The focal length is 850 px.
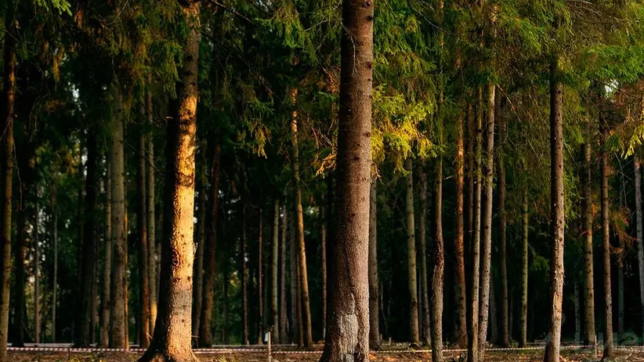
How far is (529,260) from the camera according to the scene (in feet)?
119

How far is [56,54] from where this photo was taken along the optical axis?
48.4 feet

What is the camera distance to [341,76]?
10.5 metres

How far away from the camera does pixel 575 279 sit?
33748 millimetres

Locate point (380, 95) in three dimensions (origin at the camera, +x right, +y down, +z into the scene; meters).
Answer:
(0.88, -1.28, 12.83)

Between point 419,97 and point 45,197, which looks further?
point 45,197

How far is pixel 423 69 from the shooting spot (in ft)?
44.1

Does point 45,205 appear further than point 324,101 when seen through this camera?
Yes

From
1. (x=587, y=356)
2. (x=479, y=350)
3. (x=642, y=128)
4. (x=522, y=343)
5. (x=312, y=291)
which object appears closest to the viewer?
(x=642, y=128)

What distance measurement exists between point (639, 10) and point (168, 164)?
287 inches

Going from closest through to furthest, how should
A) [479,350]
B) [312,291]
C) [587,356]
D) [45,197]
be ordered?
[479,350] < [587,356] < [45,197] < [312,291]

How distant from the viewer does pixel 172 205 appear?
520 inches

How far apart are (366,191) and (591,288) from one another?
9.93 m

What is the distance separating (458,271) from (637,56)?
18.1 feet

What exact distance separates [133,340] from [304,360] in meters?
34.6

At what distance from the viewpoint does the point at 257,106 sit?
566 inches

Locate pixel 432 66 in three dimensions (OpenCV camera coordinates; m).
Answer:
(1.74, -1.80, 13.33)

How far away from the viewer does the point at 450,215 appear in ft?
111

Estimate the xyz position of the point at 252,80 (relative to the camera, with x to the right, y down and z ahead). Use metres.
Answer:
(-1.22, -1.77, 15.02)

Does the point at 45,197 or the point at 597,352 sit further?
the point at 45,197

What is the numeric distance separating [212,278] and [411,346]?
535 cm

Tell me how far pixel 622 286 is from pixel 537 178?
15.8 meters

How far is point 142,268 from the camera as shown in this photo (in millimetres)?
19236
